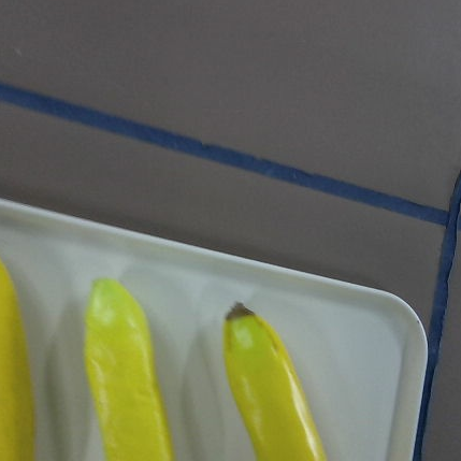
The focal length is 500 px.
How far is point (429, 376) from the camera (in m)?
0.313
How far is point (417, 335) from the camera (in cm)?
30.3
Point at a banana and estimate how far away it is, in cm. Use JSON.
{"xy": [260, 372], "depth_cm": 25.0}
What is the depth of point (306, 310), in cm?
29.5
